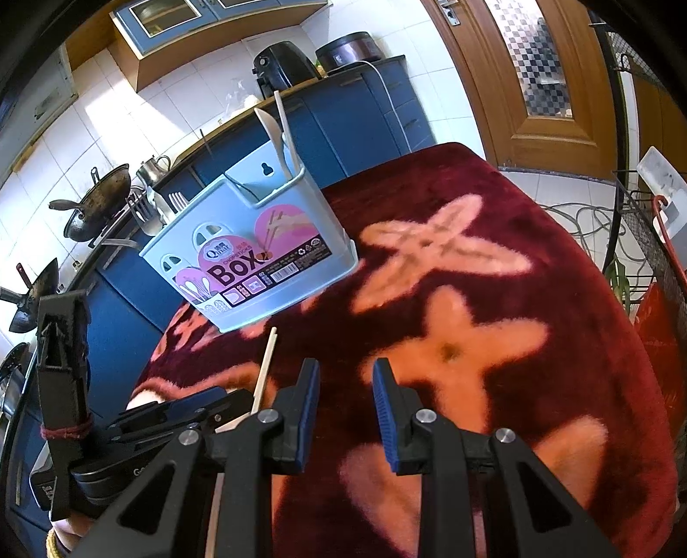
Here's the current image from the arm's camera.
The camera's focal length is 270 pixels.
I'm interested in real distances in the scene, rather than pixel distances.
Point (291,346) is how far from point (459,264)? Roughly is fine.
About 149 mm
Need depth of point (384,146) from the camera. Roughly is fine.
About 1107 mm
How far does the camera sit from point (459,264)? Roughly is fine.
About 192 mm
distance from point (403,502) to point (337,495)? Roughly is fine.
About 37 mm
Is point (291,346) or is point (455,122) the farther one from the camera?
Point (455,122)
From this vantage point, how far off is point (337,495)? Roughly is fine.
About 107 mm
